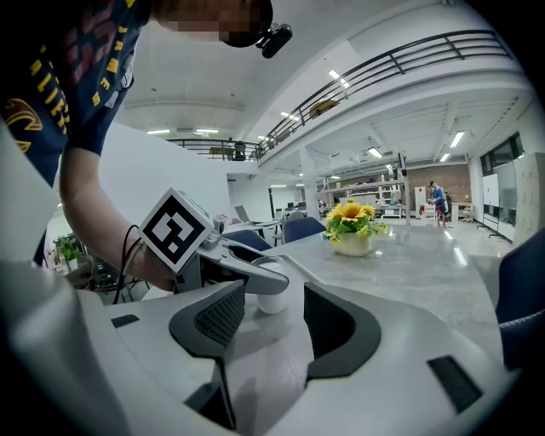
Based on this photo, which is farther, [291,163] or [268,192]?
[268,192]

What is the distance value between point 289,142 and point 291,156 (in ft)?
1.448

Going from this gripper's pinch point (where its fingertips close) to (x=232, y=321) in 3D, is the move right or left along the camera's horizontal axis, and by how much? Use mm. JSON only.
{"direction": "left", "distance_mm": 26}

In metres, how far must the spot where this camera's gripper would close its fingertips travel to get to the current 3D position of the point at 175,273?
0.105

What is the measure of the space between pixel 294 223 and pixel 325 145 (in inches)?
139.93

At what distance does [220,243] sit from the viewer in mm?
175

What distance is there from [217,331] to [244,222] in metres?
1.674

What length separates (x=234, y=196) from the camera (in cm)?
481.3

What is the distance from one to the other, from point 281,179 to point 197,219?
19.470ft

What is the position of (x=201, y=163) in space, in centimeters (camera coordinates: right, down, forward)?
(-156.8, -117.1, 246.4)

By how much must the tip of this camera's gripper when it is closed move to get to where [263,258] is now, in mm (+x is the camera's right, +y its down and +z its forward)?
(-10, 17, 106)

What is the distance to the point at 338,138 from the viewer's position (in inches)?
103.71

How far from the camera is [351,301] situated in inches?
2.48

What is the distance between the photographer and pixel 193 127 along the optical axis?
452.3 centimetres

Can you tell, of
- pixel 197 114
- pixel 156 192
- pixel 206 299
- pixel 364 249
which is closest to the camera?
pixel 206 299

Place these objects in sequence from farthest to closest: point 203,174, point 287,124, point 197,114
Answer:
point 197,114, point 287,124, point 203,174

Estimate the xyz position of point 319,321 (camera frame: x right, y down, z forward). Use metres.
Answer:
(0.033, 0.074, 0.074)

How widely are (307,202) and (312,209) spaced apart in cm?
24.3

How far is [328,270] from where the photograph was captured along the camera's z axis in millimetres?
314

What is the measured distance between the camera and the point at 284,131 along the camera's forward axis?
356.7cm

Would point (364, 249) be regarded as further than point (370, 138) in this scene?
No

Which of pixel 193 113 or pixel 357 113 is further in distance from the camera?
pixel 193 113

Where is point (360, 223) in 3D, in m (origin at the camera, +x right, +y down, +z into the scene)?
(0.243, 0.017, 0.318)

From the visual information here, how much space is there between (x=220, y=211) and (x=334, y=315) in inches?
116.31

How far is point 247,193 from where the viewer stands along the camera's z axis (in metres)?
5.090

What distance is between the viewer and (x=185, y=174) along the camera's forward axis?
214.4 centimetres

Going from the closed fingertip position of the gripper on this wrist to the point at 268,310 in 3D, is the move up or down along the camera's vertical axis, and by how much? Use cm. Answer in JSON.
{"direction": "down", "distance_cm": 10.0}
